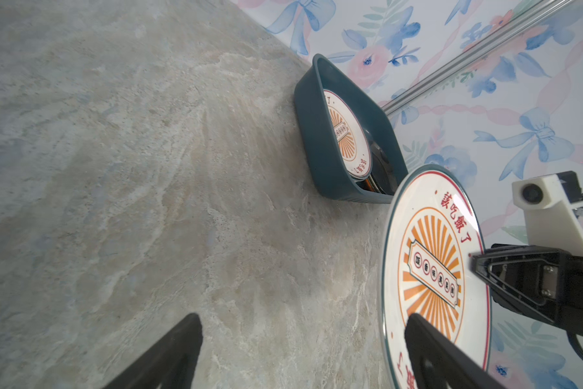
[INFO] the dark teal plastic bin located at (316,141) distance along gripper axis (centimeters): 28.4
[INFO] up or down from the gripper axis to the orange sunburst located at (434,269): down
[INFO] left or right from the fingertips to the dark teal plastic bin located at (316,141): right
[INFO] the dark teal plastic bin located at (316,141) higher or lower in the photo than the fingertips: higher
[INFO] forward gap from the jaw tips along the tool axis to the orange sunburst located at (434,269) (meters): 0.072
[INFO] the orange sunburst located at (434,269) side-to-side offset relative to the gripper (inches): 4.1 to the right
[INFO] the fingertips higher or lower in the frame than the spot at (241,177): lower
